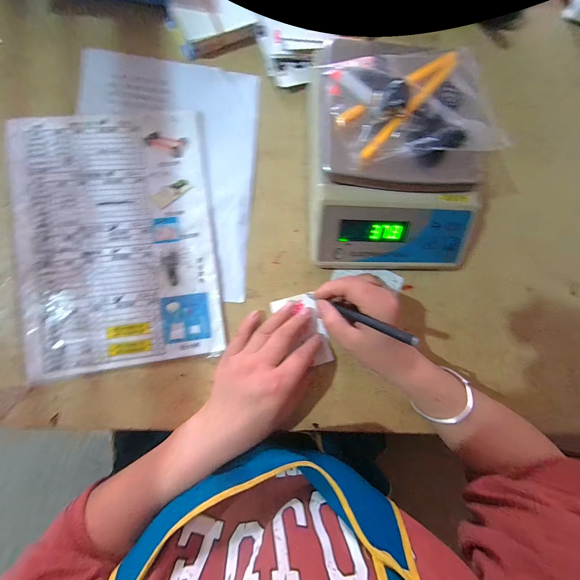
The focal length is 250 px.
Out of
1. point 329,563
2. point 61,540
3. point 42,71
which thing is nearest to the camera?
point 329,563

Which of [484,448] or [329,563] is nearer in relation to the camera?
[329,563]

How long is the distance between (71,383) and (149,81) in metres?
0.366

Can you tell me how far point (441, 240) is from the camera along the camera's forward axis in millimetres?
300

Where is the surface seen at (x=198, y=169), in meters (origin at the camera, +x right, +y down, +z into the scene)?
(-0.113, -0.148, 0.306)

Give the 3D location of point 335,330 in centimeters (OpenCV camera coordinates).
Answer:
(4.8, 4.3, 26.0)

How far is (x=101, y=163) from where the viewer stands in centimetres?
29.3

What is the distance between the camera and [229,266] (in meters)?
0.303

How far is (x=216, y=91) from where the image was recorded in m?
0.312

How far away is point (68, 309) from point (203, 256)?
157mm

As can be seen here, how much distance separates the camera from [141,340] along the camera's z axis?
0.285 m

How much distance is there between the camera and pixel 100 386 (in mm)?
281

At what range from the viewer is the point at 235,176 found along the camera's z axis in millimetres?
310

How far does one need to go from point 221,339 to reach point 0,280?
0.250m

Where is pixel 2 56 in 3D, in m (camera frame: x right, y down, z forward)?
(-0.338, -0.274, 0.292)

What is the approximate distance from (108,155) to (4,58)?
0.167 meters

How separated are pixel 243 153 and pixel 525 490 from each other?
0.462 m

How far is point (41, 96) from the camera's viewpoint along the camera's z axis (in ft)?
0.995

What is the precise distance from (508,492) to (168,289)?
1.327 feet

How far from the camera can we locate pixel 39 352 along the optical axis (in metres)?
0.270

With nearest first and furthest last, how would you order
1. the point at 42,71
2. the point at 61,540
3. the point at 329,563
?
the point at 329,563, the point at 61,540, the point at 42,71

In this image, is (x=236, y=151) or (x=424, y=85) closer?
(x=424, y=85)

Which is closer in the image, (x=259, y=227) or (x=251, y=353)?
(x=251, y=353)
